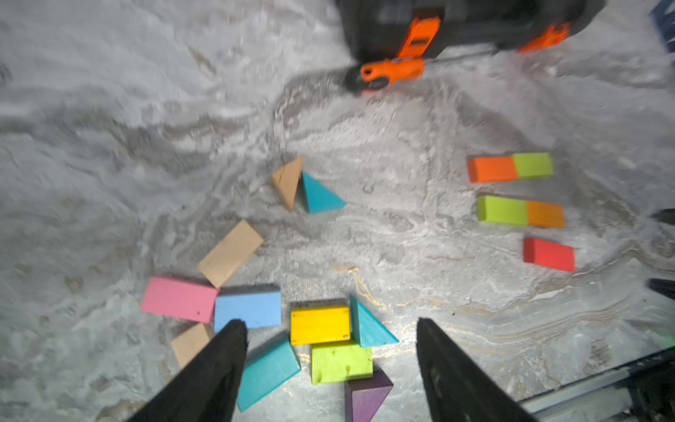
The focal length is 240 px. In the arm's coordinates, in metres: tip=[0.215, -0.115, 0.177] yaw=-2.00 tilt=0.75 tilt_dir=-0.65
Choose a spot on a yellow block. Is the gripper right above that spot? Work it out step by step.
Yellow block: pixel (319, 325)
Where the gripper would land: (303, 291)
Gap right in the image: about 0.015 m
Gap up in the image: about -0.030 m
Image right, in the arm's axes = (cos(yaw), sin(yaw)) = (cos(-2.00), sin(-2.00)) = (-0.416, -0.909)
Image up, in the arm's axes = (-sin(yaw), cos(yaw)) = (0.909, -0.416)
Move = gap right * image right + gap up * image up = 0.015 * (-0.416, -0.909) + (-0.030) * (0.909, -0.416) = (-0.034, -0.001) m
New position = tip + move = (0.215, -0.115) + (-0.034, -0.001) = (0.181, -0.116) m
Length of the move = sqrt((-0.034)^2 + (-0.001)^2) = 0.034 m
Lined up (within 0.02 m)? 0.034 >= 0.02, so no
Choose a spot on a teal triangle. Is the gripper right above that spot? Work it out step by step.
Teal triangle: pixel (368, 327)
Where the gripper would land: (303, 291)
Gap right in the image: about 0.061 m
Gap up in the image: about -0.030 m
Image right, in the arm's axes = (cos(yaw), sin(yaw)) = (cos(-2.00), sin(-2.00)) = (-0.416, -0.909)
Image up, in the arm's axes = (-sin(yaw), cos(yaw)) = (0.909, -0.416)
Move = gap right * image right + gap up * image up = 0.061 * (-0.416, -0.909) + (-0.030) * (0.909, -0.416) = (-0.053, -0.043) m
New position = tip + move = (0.215, -0.115) + (-0.053, -0.043) = (0.162, -0.158) m
Length of the move = sqrt((-0.053)^2 + (-0.043)^2) = 0.068 m
Lined up (within 0.02 m)? 0.068 >= 0.02, so no
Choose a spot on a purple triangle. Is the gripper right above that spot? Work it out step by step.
Purple triangle: pixel (365, 398)
Where the gripper would land: (303, 291)
Gap right in the image: about 0.056 m
Gap up in the image: about -0.087 m
Image right, in the arm's axes = (cos(yaw), sin(yaw)) = (cos(-2.00), sin(-2.00)) = (-0.416, -0.909)
Image up, in the arm's axes = (-sin(yaw), cos(yaw)) = (0.909, -0.416)
Move = gap right * image right + gap up * image up = 0.056 * (-0.416, -0.909) + (-0.087) * (0.909, -0.416) = (-0.102, -0.015) m
New position = tip + move = (0.215, -0.115) + (-0.102, -0.015) = (0.113, -0.130) m
Length of the move = sqrt((-0.102)^2 + (-0.015)^2) = 0.103 m
Lined up (within 0.02 m)? 0.103 >= 0.02, so no
